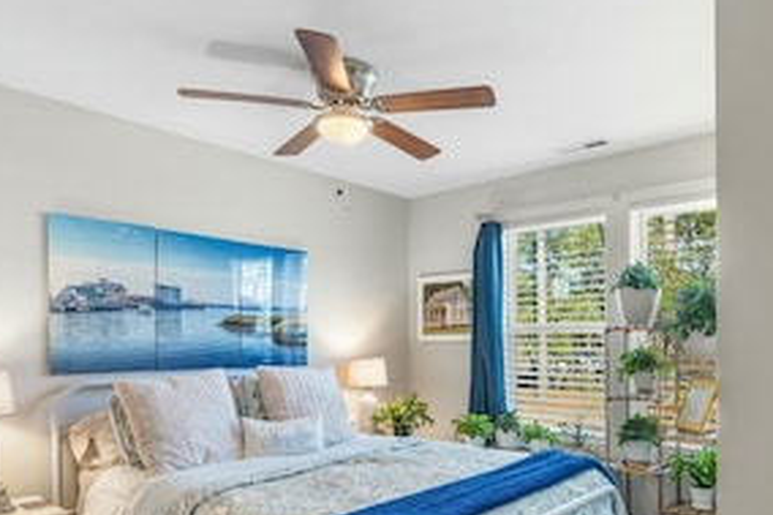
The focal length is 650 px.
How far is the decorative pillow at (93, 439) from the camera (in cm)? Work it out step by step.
Opposite edges: (86, 416), (103, 468)
True size ~ 27.1 cm
Apparent size = sqrt((103 - 86)**2 + (468 - 416)**2) = 55 px
Distance = focal length * true size / apparent size = 650 * 27.1 / 55 = 320.3 cm
